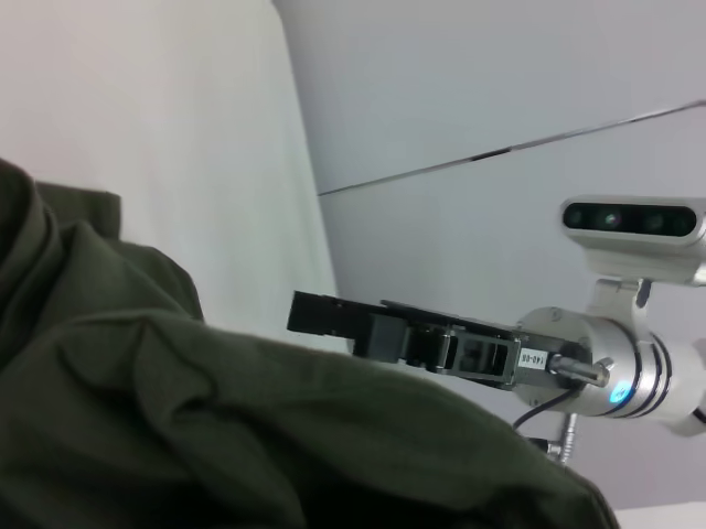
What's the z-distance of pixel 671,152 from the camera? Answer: Approximately 61.3 cm.
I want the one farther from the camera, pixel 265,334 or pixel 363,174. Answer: Pixel 363,174.
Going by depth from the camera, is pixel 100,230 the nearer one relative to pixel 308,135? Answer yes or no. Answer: Yes.
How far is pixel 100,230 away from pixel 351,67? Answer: Approximately 43.8 cm.
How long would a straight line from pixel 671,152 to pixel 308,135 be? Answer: Approximately 34.9 cm.
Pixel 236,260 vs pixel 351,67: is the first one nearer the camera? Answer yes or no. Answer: Yes.
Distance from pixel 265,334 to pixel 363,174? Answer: Approximately 26.3 cm.
